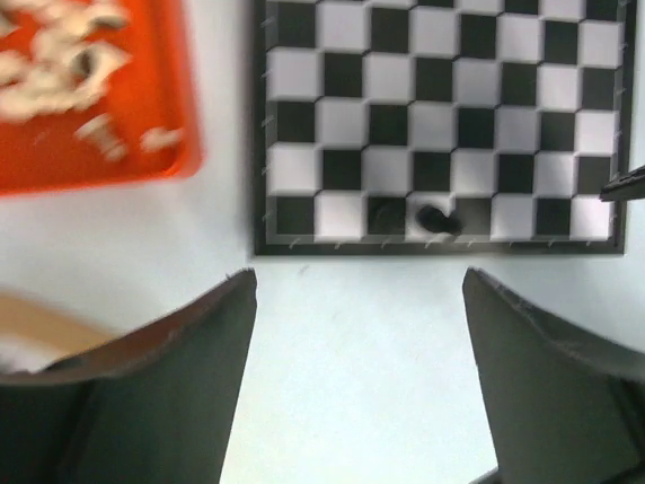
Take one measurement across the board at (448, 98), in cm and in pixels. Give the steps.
Physical size ≈ 30.9 cm
Edges: (253, 98), (630, 98)
Apparent size = 630 − 253 = 377 px
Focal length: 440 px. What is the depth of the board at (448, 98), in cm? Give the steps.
Distance from the camera = focal length × physical size / apparent size = 440 × 30.9 / 377 = 36.1 cm
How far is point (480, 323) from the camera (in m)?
0.127
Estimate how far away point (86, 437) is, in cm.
6.1
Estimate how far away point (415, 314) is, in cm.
37.7
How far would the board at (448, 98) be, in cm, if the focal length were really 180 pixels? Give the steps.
Distance from the camera = focal length × physical size / apparent size = 180 × 30.9 / 377 = 14.8 cm
